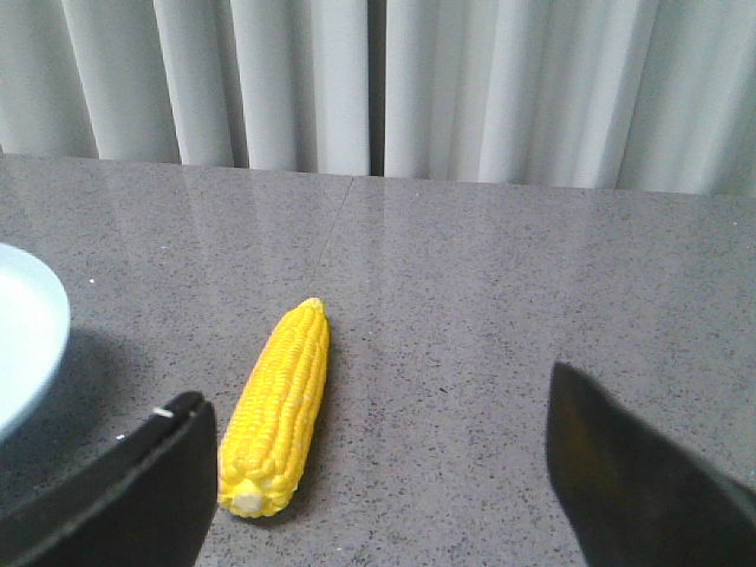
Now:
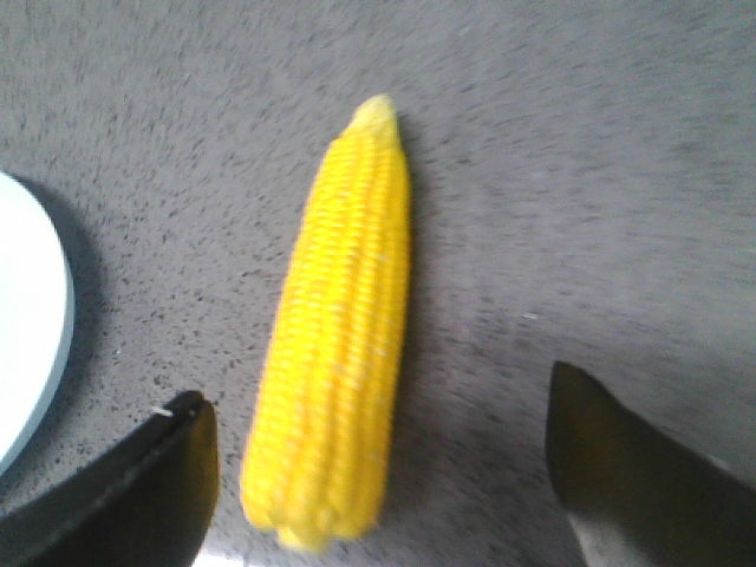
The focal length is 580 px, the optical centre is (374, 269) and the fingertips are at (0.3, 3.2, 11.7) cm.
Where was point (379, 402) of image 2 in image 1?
[305, 421]
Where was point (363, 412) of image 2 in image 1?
[295, 421]
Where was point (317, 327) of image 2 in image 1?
[271, 379]
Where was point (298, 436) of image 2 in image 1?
[257, 423]
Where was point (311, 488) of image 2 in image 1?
[261, 447]
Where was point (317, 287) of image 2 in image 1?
[273, 363]
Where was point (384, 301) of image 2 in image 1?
[312, 376]
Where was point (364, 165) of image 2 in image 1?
[305, 318]
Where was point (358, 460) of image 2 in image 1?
[291, 442]
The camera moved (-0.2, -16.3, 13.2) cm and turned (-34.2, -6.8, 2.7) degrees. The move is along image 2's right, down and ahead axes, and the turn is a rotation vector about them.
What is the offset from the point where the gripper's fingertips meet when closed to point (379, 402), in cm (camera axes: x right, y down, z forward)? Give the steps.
Same point in image 1: (305, 421)
Lens distortion: small
Without the rotation = (305, 421) rotated by (34.2, 6.8, -2.7) degrees = (374, 65)
Disparity in y = 65 - 402 = -337 px
Pixels from centre = 65 - 269 = -204 px
Depth = (focal length * move down - pixels from centre * move ahead) / disparity = (580 * (-16.3) - (-204) * 13.2) / (-337) = (-9454 - (-2692.8)) / (-337) = -6761.2 / (-337) = 20.1 cm
Right of the camera = (x - centre x) * depth / focal length = (379 - 374) * 20.1 / 580 = 0.2 cm
Down from the camera = (y - centre y) * depth / focal length = (402 - 269) * 20.1 / 580 = 4.6 cm
Offset = (right, down, depth) - fingertips = (0.2, 4.6, 20.1) - (0.3, 3.2, 11.7) = (-0.1, 1.4, 8.4) cm
Between the fingers? no
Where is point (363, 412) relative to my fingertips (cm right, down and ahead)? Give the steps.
Same point in image 1: (295, 421)
Lens distortion: small
Without the rotation = (295, 421) rotated by (34.2, 6.8, -2.7) degrees = (364, 65)
Disparity in y = 65 - 412 = -347 px
Pixels from centre = 65 - 269 = -204 px
Depth = (focal length * move down - pixels from centre * move ahead) / disparity = (580 * (-16.3) - (-204) * 13.2) / (-347) = (-9454 - (-2692.8)) / (-347) = -6761.2 / (-347) = 19.5 cm
Right of the camera = (x - centre x) * depth / focal length = (363 - 374) * 19.5 / 580 = -0.4 cm
Down from the camera = (y - centre y) * depth / focal length = (412 - 269) * 19.5 / 580 = 4.8 cm
Offset = (right, down, depth) - fingertips = (-0.4, 4.8, 19.5) - (0.3, 3.2, 11.7) = (-0.7, 1.6, 7.8) cm
Between the fingers? no
